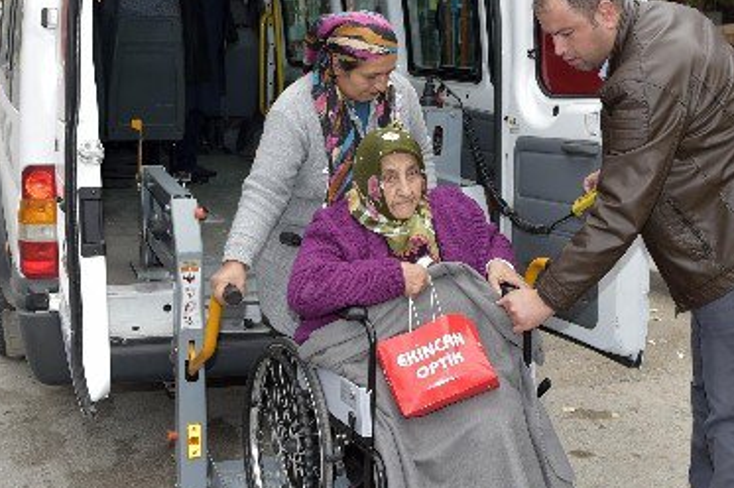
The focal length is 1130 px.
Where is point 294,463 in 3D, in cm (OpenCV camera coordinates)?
(-24, 73, 382)

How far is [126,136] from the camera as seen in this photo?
688 cm

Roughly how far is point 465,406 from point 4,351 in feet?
12.2

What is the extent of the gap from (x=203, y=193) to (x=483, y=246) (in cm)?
352

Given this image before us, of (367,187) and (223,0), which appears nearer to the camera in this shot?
(367,187)

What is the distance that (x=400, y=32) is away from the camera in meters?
7.68

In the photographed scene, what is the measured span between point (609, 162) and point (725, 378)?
80 cm

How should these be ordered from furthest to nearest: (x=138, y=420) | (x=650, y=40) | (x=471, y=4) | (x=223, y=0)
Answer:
(x=223, y=0), (x=471, y=4), (x=138, y=420), (x=650, y=40)

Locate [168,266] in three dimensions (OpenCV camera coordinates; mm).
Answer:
(-778, 88, 4462)

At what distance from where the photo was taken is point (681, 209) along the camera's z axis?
3.45 meters

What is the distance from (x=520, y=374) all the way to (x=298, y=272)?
782mm

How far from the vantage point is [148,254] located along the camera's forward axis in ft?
16.0

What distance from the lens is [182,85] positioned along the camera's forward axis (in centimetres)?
673

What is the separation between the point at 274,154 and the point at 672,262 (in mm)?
1463

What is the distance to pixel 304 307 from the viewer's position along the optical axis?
361cm

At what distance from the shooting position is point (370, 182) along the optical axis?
363 cm

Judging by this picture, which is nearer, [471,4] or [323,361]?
[323,361]

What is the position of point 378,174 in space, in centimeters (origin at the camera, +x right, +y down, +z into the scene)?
(4, -22, 360)

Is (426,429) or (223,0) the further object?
(223,0)

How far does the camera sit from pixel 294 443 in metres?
3.84

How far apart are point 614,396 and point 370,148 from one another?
8.54 feet

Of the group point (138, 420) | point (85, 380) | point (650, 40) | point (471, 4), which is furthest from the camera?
point (471, 4)

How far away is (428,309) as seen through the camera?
356cm
